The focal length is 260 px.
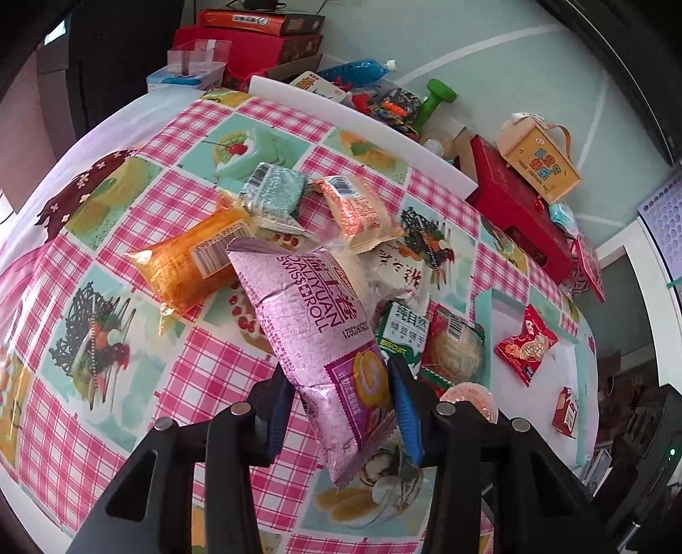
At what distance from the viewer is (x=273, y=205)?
207 millimetres

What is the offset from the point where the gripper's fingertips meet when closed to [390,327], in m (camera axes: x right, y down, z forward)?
(0.041, -0.008, 0.075)

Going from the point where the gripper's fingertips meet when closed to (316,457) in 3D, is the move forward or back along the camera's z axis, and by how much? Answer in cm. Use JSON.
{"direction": "forward", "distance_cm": 3.4}

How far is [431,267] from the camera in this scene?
284mm

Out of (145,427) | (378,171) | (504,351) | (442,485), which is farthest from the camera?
(378,171)

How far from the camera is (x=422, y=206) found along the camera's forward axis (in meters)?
0.305

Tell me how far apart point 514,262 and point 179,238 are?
0.422 metres

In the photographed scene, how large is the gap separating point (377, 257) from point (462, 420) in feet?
0.616

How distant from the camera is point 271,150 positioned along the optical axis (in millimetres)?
260

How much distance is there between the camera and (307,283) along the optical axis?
0.297 ft

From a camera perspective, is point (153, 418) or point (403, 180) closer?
point (153, 418)

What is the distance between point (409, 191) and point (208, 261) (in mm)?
255

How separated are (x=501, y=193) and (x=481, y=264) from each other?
0.200 meters

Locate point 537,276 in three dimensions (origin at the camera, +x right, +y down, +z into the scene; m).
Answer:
(0.336, -0.028, 0.353)

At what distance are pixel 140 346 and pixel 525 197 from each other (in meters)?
0.671

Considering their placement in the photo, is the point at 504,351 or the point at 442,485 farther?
the point at 504,351

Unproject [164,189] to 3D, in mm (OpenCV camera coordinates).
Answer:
(-174, -103, 203)

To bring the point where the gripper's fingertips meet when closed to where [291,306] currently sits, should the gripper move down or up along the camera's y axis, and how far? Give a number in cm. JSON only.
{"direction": "up", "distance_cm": 3.0}

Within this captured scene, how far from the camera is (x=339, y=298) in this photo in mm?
96

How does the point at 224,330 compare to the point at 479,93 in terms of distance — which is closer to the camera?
the point at 224,330

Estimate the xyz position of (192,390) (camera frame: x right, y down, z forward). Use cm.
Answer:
(-10.3, 6.8, 15.4)

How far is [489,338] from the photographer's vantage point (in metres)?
0.237

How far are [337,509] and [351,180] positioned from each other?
29.4 centimetres

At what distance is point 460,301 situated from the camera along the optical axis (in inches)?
11.15

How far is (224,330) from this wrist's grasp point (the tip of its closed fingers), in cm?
9.9

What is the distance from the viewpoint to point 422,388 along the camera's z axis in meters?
0.088

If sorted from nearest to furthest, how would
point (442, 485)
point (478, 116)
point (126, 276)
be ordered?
point (442, 485)
point (126, 276)
point (478, 116)
